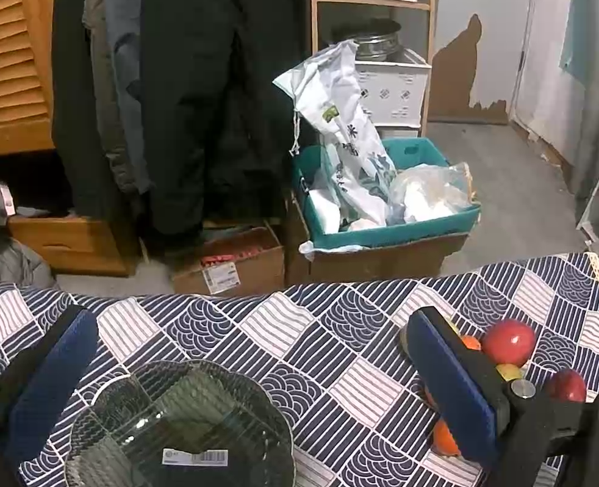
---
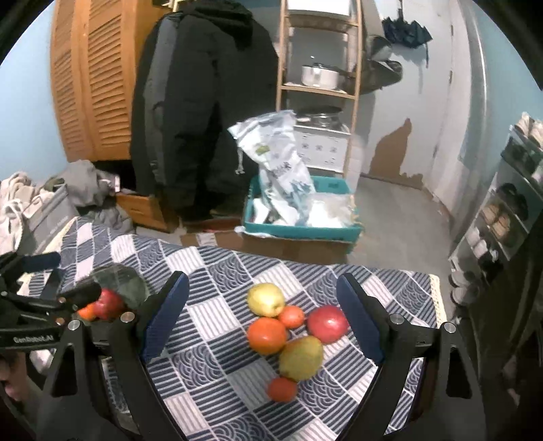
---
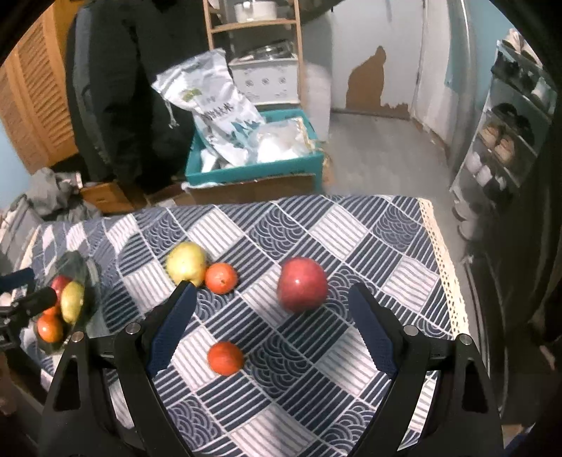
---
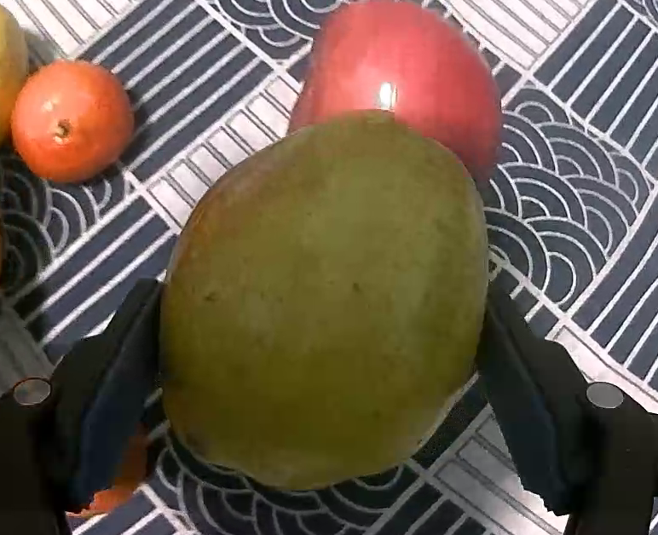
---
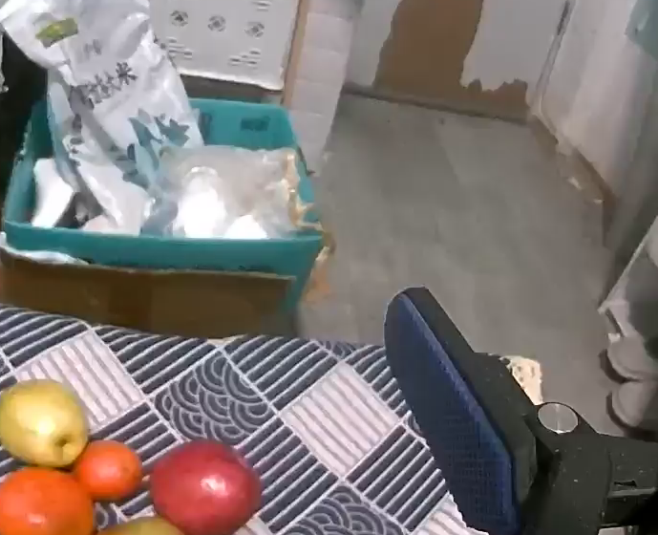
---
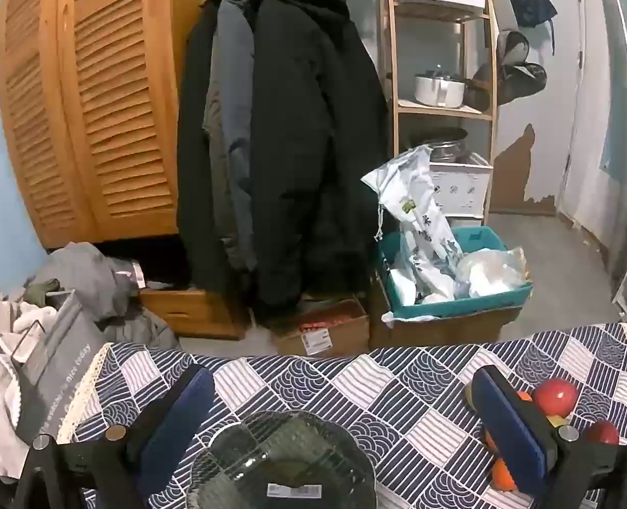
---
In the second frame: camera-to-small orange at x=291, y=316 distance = 33 centimetres
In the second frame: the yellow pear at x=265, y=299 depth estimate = 33 centimetres
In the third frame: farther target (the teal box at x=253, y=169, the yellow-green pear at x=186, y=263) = The teal box
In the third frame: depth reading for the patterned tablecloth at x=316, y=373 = 23 centimetres
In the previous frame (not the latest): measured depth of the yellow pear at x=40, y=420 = 34 centimetres
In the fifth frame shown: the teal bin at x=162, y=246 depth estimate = 59 centimetres
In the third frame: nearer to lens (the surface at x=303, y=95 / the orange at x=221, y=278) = The orange at x=221, y=278
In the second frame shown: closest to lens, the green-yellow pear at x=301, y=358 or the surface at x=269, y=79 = The green-yellow pear at x=301, y=358
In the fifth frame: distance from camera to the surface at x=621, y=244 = 143 centimetres
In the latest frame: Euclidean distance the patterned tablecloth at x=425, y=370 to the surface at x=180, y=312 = 80 centimetres
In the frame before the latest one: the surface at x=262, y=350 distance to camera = 48 centimetres
